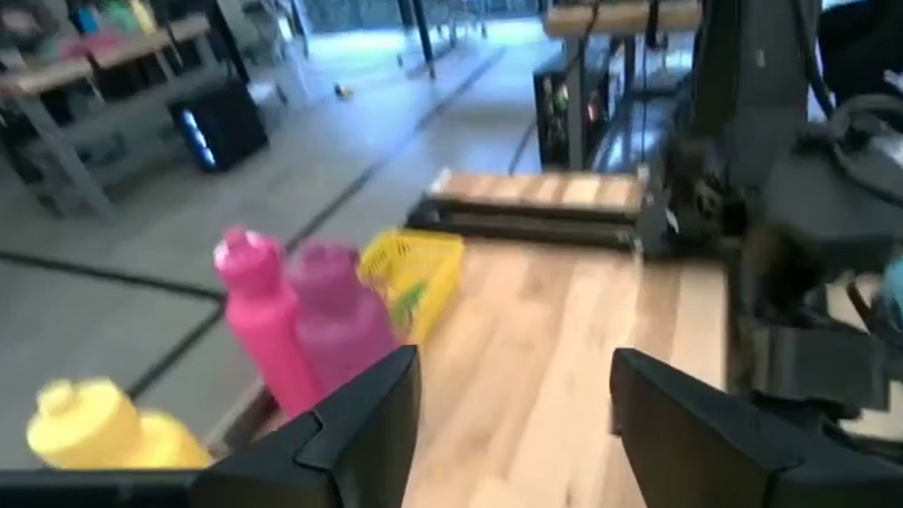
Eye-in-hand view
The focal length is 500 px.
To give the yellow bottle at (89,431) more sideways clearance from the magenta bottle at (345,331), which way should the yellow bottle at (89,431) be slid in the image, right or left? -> left
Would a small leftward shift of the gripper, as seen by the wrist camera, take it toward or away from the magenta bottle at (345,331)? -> toward
